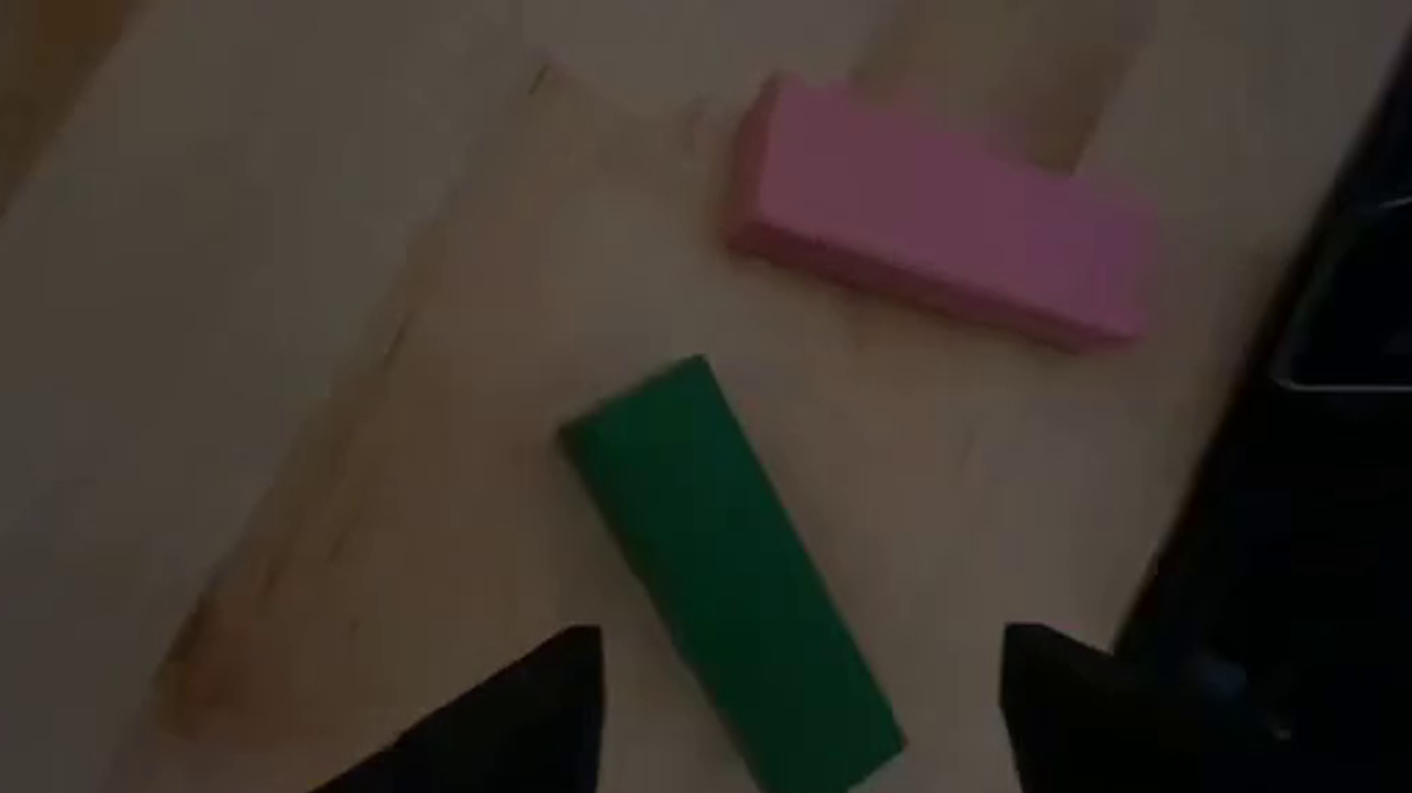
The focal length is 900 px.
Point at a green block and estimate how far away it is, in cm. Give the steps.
Pixel: (728, 584)
Edges: (669, 630), (807, 555)
Size in pixels = √((807 - 669)² + (630 - 555)²) = 157 px
Actual size ≈ 2.5 cm
Distance from the camera = focal length × actual size / size in pixels = 900 × 2.5 / 157 = 14.3 cm
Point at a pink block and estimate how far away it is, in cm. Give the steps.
Pixel: (940, 216)
Edges: (918, 305), (970, 136)
Size in pixels = √((970 - 918)² + (305 - 136)²) = 177 px
Actual size ≈ 2.9 cm
Distance from the camera = focal length × actual size / size in pixels = 900 × 2.9 / 177 = 14.7 cm
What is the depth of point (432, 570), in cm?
14.0
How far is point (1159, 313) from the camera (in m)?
0.181
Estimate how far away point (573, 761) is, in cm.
8.9
